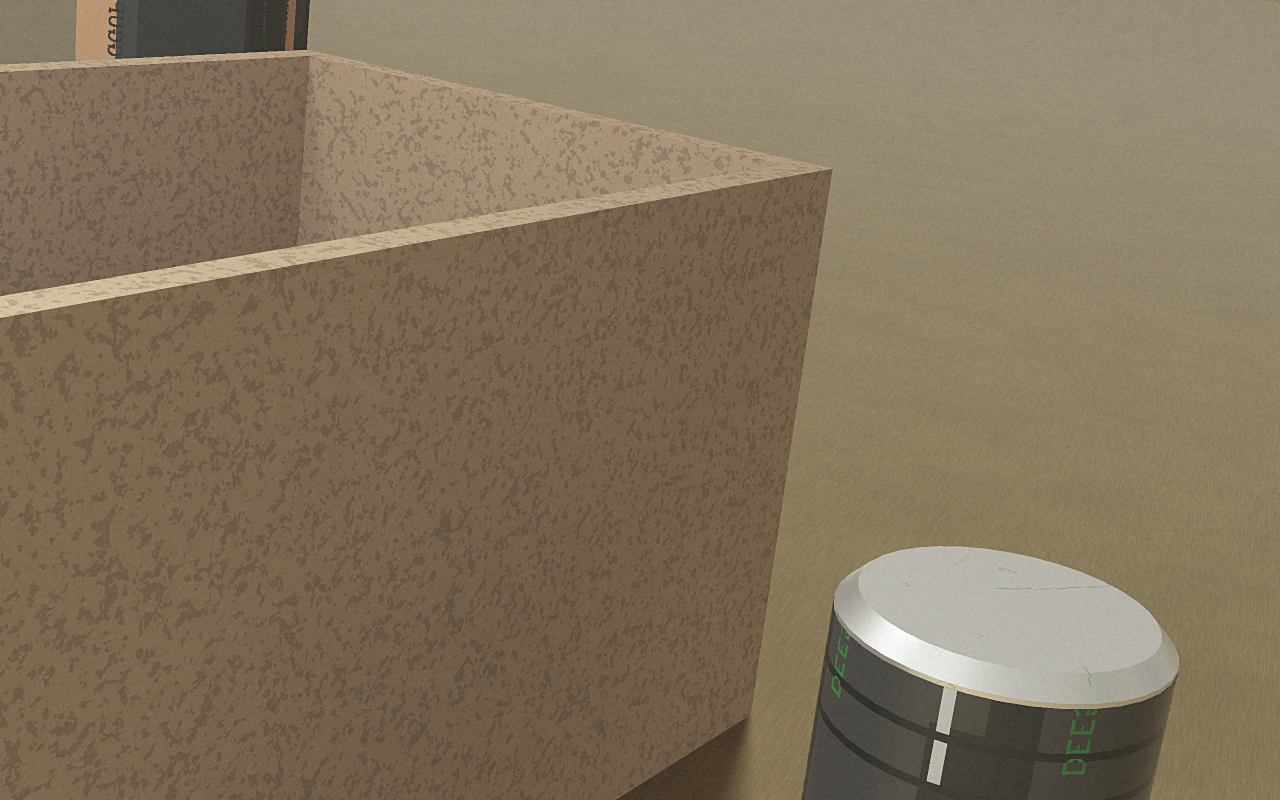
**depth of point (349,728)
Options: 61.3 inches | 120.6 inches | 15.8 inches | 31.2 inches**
15.8 inches

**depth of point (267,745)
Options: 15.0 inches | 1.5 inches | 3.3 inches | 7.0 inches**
15.0 inches

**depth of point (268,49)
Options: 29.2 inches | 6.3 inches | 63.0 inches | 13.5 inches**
29.2 inches

